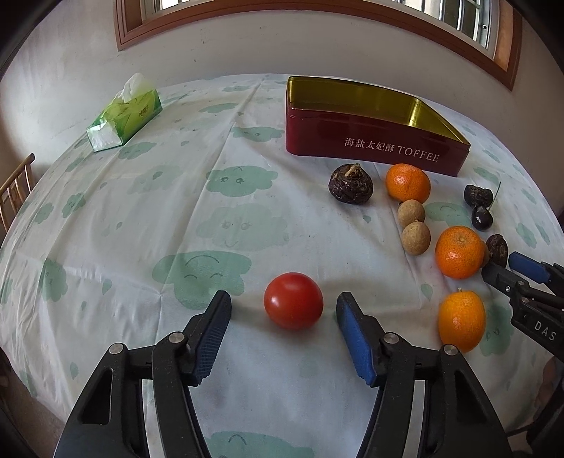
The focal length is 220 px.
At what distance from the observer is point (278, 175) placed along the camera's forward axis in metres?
0.193

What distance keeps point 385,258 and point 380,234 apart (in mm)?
21

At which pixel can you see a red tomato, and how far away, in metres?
(293, 300), 0.102 metres

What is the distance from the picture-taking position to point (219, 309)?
101 mm

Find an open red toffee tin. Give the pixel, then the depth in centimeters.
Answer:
(374, 141), 19.4 centimeters

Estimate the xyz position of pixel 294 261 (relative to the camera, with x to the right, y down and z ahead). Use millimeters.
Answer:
(7, 15, 142)

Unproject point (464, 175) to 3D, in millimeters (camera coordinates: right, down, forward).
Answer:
(255, -89, 218)

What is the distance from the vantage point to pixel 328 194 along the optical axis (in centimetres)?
17.9

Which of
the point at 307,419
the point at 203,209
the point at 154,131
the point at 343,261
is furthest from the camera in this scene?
the point at 154,131

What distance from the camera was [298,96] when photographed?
28.6cm

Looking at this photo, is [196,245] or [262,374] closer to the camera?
[262,374]

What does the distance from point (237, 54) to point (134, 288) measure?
0.720 metres

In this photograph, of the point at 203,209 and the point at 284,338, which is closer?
the point at 284,338

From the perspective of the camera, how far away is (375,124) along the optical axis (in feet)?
0.585

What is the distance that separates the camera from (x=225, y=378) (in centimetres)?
9.7

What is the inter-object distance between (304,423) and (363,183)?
170 millimetres

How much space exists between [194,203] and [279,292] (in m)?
0.116

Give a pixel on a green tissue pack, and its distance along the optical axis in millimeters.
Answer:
(123, 115), 237 millimeters

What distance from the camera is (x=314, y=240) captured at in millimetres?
152

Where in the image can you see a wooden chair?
(14, 190)

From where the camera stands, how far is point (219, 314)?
0.329ft
